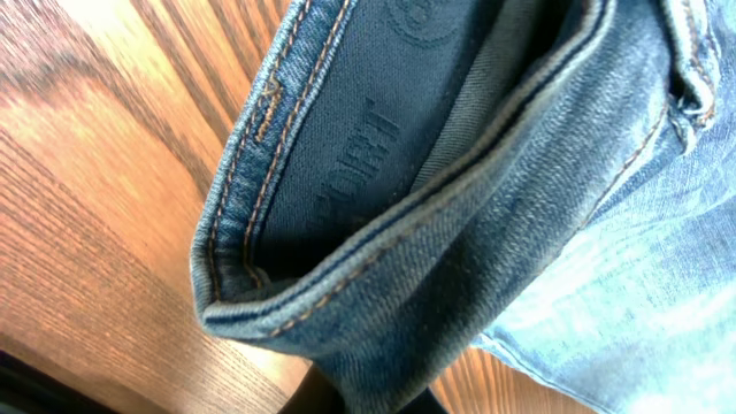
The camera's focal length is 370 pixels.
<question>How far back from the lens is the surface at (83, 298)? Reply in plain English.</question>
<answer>The image puts the surface at (83, 298) at a depth of 16.6 cm.</answer>
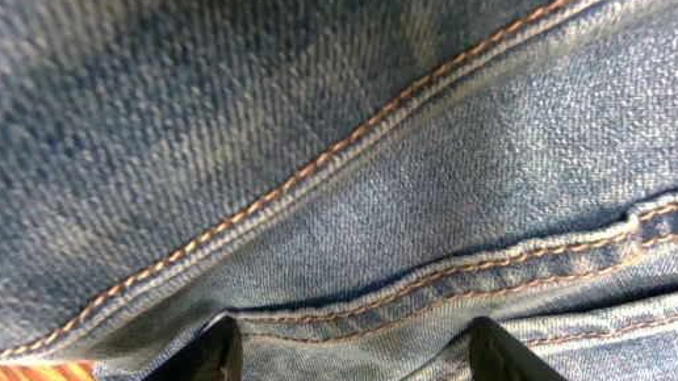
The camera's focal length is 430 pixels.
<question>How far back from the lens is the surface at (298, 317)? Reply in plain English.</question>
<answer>The image puts the surface at (298, 317) at a depth of 9.3 cm.</answer>
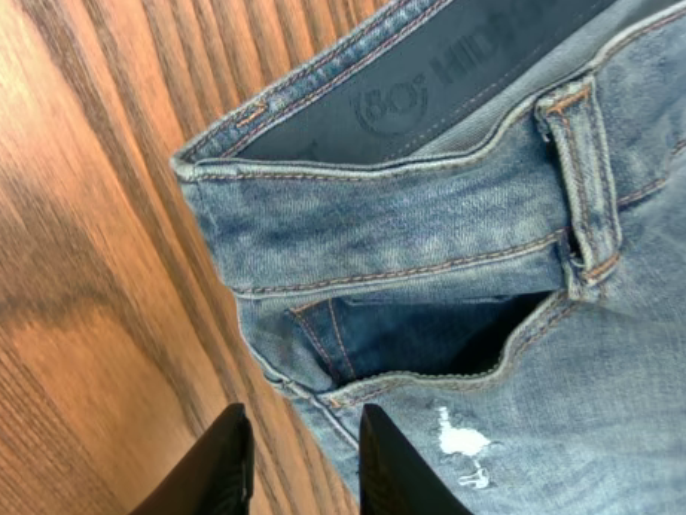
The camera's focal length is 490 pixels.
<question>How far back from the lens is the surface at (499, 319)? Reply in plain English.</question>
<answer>The image puts the surface at (499, 319) at a depth of 17.6 cm.</answer>
